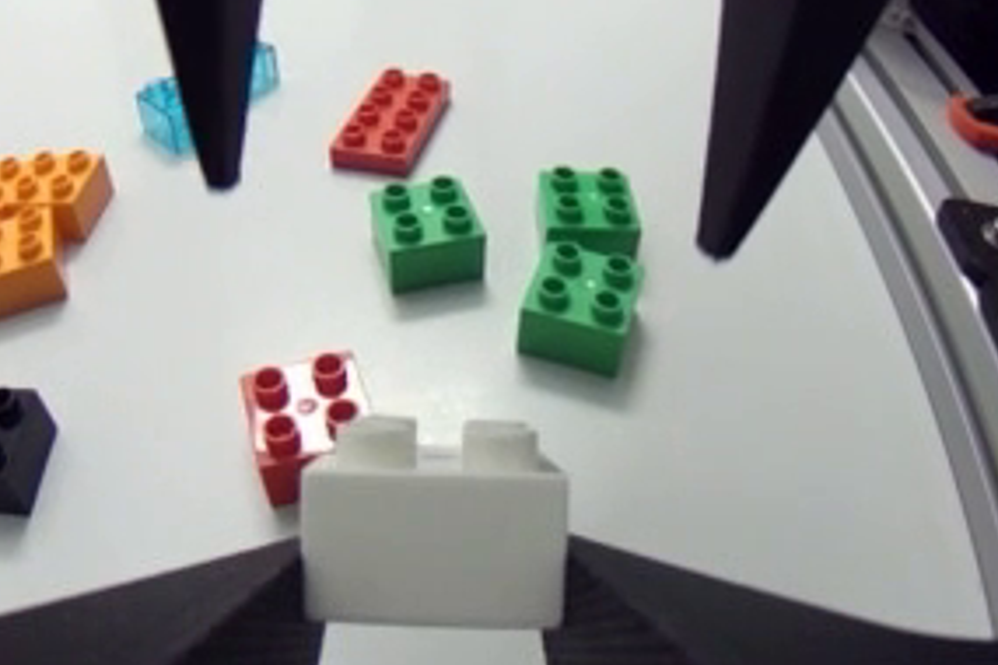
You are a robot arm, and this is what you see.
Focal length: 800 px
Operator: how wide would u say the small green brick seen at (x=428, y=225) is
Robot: 0.033 m or so.
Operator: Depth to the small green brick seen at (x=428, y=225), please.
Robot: Looks like 0.250 m.
